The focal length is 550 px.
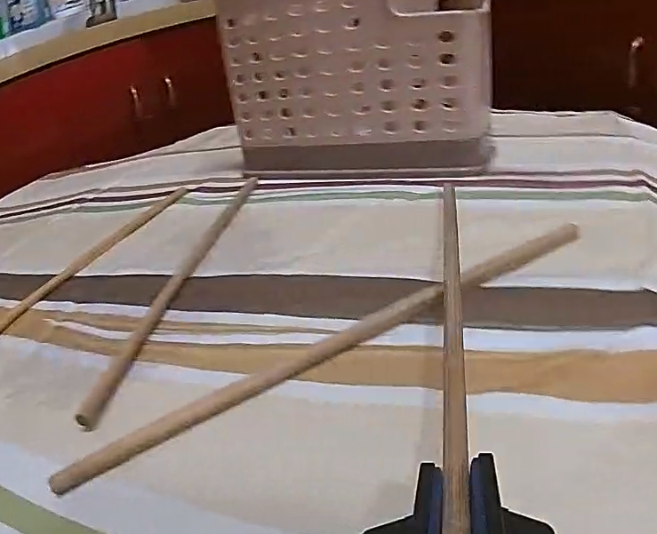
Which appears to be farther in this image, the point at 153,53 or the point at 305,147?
the point at 153,53

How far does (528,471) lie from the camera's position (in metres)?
0.128

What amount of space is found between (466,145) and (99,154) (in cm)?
74.7

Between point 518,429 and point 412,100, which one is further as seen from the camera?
point 412,100

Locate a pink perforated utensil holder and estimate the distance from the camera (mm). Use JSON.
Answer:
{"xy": [361, 75], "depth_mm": 333}

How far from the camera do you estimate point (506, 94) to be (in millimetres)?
773

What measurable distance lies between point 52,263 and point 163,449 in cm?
23.7

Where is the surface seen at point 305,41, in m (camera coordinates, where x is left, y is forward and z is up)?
(0.021, 0.337, 0.147)

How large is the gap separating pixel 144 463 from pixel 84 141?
84.0 centimetres

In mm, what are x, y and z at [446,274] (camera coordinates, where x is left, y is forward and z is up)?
(-48, 217, -3)

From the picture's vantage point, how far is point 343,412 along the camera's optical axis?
16.5 centimetres

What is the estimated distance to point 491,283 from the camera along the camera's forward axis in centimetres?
21.3

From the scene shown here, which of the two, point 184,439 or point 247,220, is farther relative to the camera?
point 247,220

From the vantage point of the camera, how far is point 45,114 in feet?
2.641

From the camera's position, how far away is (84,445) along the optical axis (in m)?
0.174

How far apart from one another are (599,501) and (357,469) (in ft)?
0.216

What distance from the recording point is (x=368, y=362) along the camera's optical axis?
186 millimetres

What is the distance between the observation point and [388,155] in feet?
1.165
